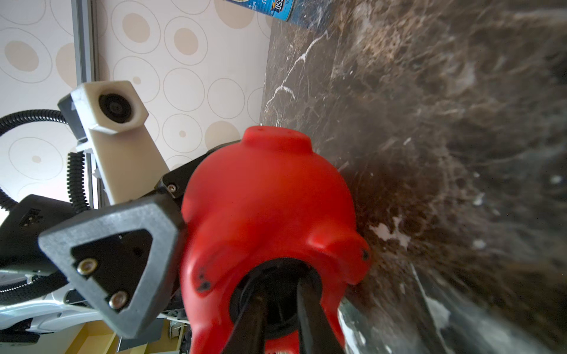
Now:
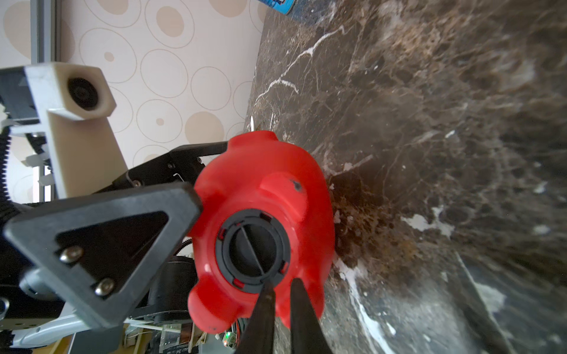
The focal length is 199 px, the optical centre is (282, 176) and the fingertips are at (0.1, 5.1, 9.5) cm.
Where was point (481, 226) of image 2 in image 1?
[431, 238]
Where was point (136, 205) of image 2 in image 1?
[122, 221]
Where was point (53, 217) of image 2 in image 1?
[64, 232]
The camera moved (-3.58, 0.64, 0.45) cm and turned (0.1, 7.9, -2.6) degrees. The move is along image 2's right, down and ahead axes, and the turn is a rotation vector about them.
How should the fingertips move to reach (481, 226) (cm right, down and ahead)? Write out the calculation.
Match in image 1: (431, 238)
Lens distortion: small
Without the rotation = (431, 238) rotated by (-0.1, -7.9, 2.6) degrees = (389, 239)
Shift in x = 389 − 481 = -92 px
Pixels from centre = 389 − 282 = 107 px
Depth = (focal length × move right − pixels from centre × move ahead) ÷ shift = (199 × (-3.58) − 107 × 0.45) ÷ (-92) = (-712.42 − 48.15) ÷ (-92) = -760.57 ÷ (-92) = 8.3 cm
Right of the camera = (x − centre x) × depth ÷ focal length = (481 − 282) × 8.3 ÷ 199 = 8.3 cm
Down from the camera = (y − centre y) × depth ÷ focal length = (226 − 176) × 8.3 ÷ 199 = 2.1 cm
Offset = (right, down, depth) − fingertips = (8.3, 2.1, 8.3) − (0.1, 5.1, 9.5) = (8.2, -3.0, -1.2) cm
Between the fingers? no
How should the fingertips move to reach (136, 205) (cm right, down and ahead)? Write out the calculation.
Match in image 1: (122, 221)
Lens distortion: small
Without the rotation = (122, 221) rotated by (-0.1, -7.9, 2.6) degrees = (68, 219)
Shift in x = 68 − 136 = -68 px
Pixels from centre = 68 − 282 = -214 px
Depth = (focal length × move right − pixels from centre × move ahead) ÷ shift = (199 × (-3.58) − (-214) × 0.45) ÷ (-68) = (-712.42 − (-96.3)) ÷ (-68) = -616.12 ÷ (-68) = 9.1 cm
Right of the camera = (x − centre x) × depth ÷ focal length = (136 − 282) × 9.1 ÷ 199 = -6.7 cm
Down from the camera = (y − centre y) × depth ÷ focal length = (205 − 176) × 9.1 ÷ 199 = 1.3 cm
Offset = (right, down, depth) − fingertips = (-6.7, 1.3, 9.1) − (0.1, 5.1, 9.5) = (-6.8, -3.8, -0.4) cm
Between the fingers? no
